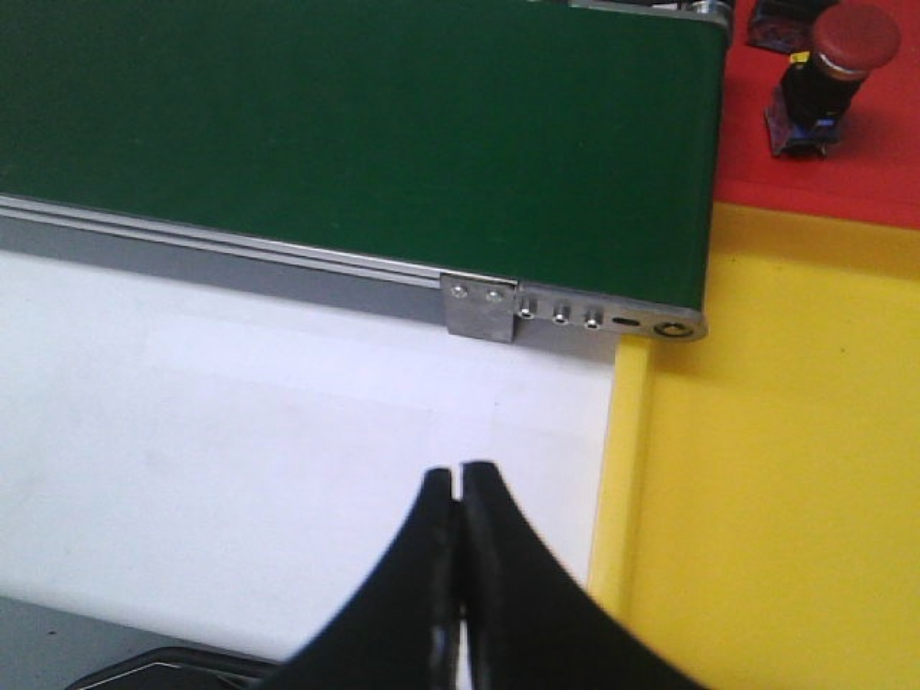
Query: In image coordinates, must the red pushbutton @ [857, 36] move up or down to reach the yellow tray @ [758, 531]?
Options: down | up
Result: down
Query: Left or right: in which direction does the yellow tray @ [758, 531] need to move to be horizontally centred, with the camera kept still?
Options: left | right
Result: left
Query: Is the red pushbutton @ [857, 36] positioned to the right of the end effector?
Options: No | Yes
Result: Yes
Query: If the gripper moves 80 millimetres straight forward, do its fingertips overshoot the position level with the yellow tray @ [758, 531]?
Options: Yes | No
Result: No
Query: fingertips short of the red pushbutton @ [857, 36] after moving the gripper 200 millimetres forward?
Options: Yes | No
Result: Yes
